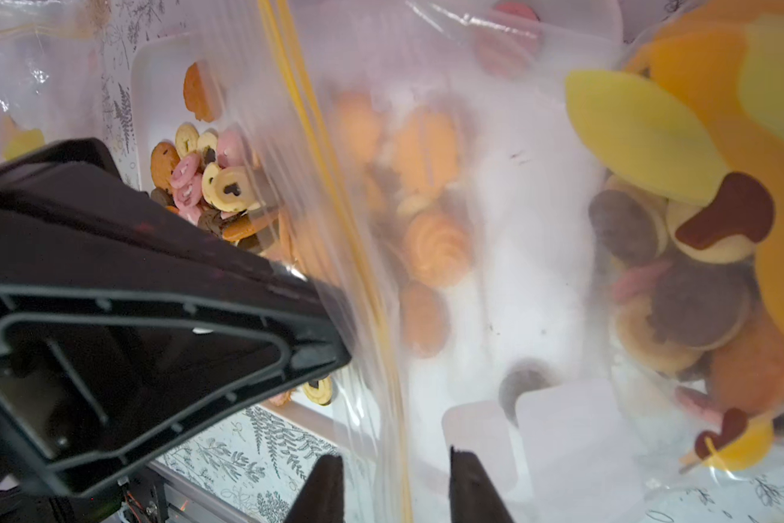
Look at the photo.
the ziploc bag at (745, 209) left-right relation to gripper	right
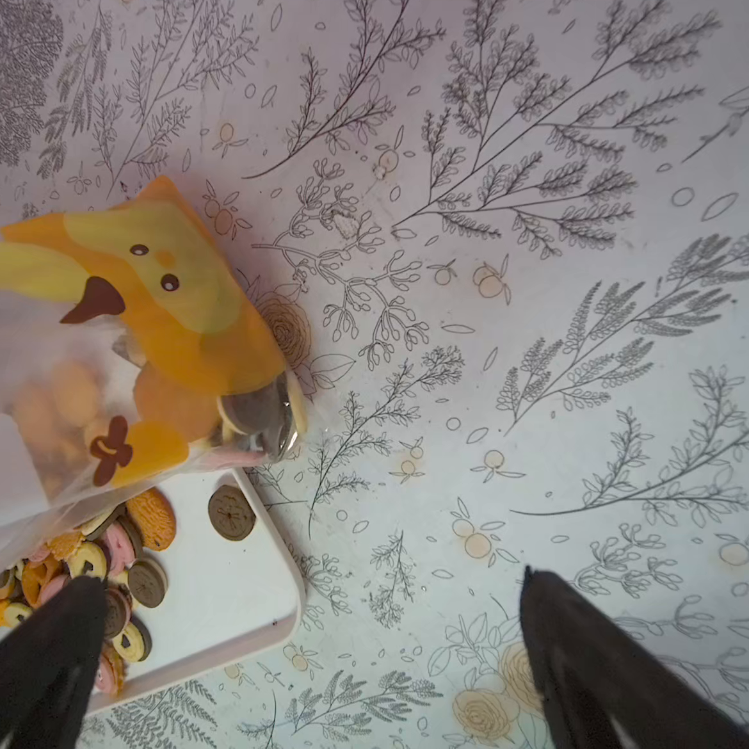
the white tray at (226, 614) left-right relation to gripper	left
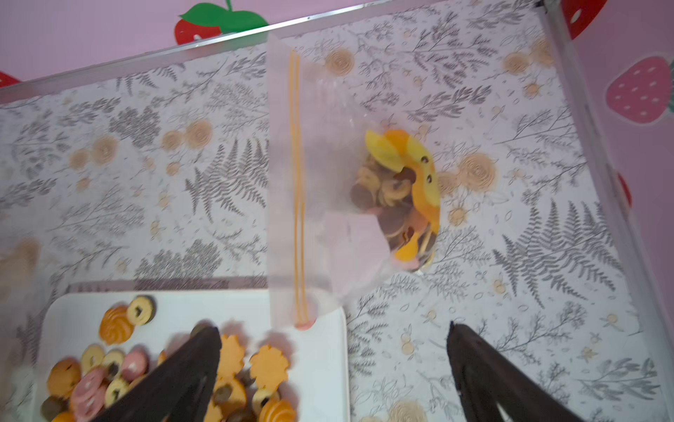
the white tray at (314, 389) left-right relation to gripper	left
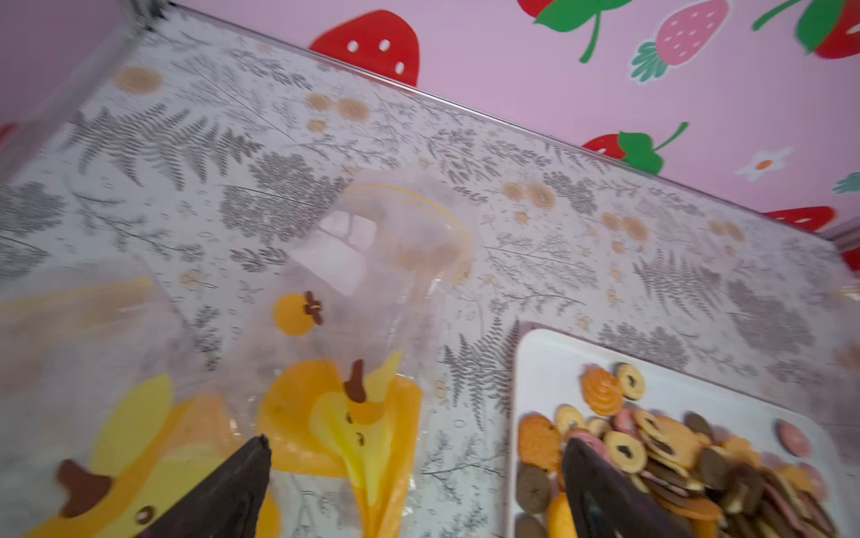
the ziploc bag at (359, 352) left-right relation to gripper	left
